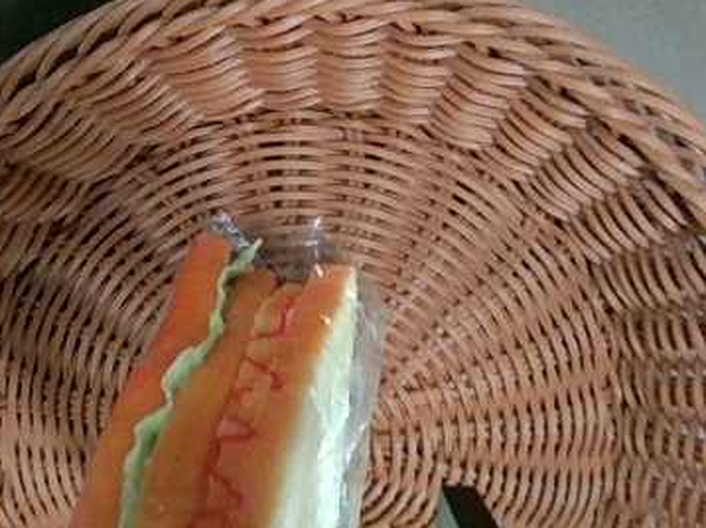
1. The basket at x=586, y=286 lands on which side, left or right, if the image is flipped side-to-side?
left
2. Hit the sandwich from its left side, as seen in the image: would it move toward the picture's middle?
yes
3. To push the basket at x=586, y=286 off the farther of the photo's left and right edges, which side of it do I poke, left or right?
right
